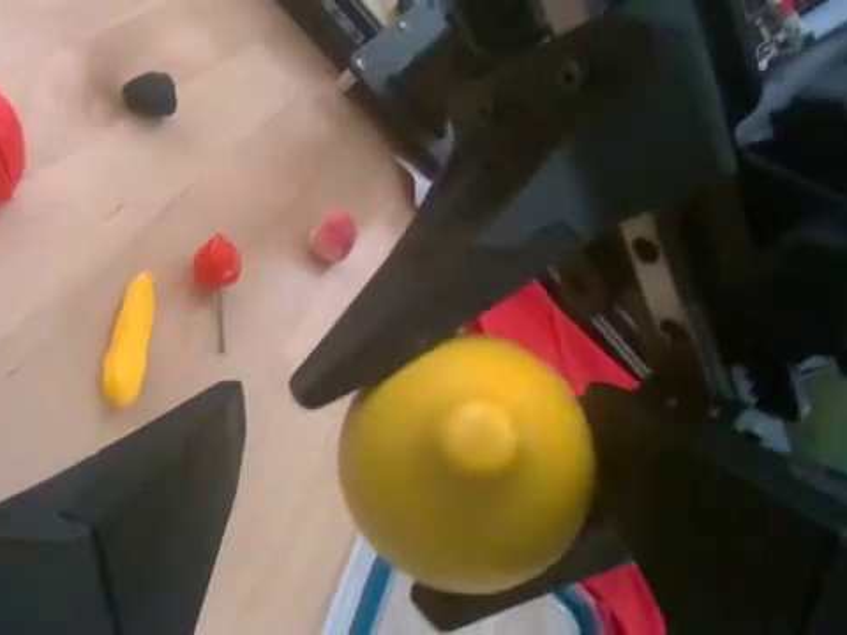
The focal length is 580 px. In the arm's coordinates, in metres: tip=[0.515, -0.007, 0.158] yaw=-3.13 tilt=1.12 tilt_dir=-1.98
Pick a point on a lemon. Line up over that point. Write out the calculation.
Lemon: at (464, 463)
Going straight down, the gripper lands at: (91, 555)
Gap right in the picture ≈ -0.006 m (measured parallel to the ground, though from here the point appears right of the landing spot)
Gap up in the picture ≈ -0.016 m (measured parallel to the ground, though from here the point appears above the landing spot)
Picture right, in the arm's axes = (cos(yaw), sin(yaw)) = (cos(-3.13), sin(-3.13)) = (-1.000, -0.012)
Picture up, in the arm's axes = (-sin(yaw), cos(yaw)) = (0.012, -1.000)
Move = gap right × picture right + gap up × picture up = -0.006 × (-1.000, -0.012) + (-0.016) × (0.012, -1.000) = (0.006, 0.016) m
Goal = tip + move = (0.515, -0.007) + (0.006, 0.016) = (0.521, 0.009) m
Length of the move = √(0.006² + 0.016²) = 0.017 m
Lined up to begin with (within 0.02 m)? 0.017 < 0.02, so yes
